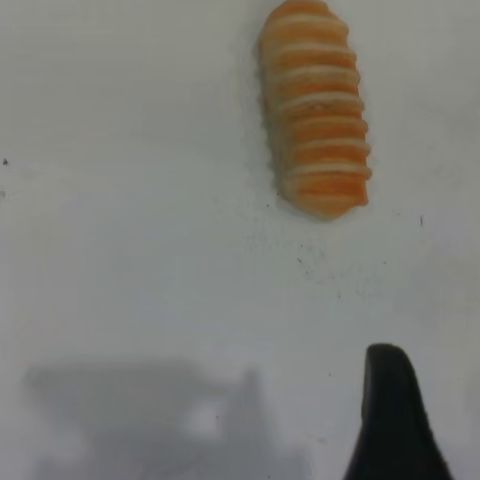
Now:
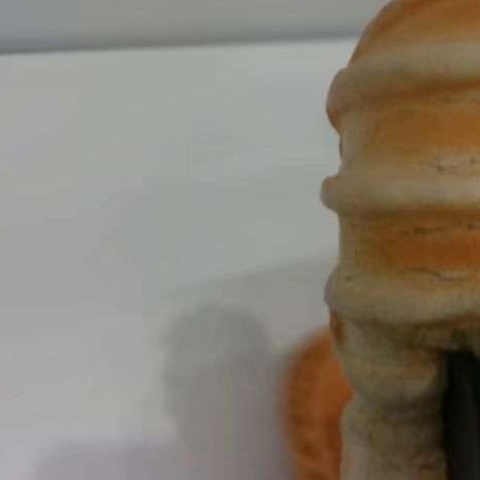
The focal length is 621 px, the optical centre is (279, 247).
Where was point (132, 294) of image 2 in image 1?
out of view
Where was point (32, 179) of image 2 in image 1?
out of view
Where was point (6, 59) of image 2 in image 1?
out of view
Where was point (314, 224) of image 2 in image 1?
out of view
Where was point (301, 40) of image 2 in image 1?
out of view
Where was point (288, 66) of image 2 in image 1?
out of view
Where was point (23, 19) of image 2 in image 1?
out of view
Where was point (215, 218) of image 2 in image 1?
out of view
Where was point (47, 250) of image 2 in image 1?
out of view
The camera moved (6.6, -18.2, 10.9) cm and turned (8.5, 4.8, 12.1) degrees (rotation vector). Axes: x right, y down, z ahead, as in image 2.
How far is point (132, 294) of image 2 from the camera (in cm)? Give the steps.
Match in image 1: out of view, so can't triangulate
Estimated depth ≈ 38.9 cm
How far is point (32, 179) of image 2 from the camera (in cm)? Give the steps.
Match in image 1: out of view, so can't triangulate
Estimated depth ≈ 40.6 cm
